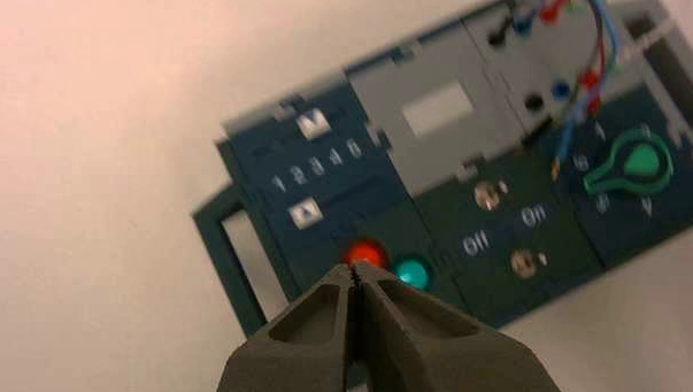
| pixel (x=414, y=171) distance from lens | 36 cm |
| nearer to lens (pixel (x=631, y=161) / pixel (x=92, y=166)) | Pixel (x=631, y=161) |
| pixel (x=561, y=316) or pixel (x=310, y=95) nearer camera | Pixel (x=310, y=95) |
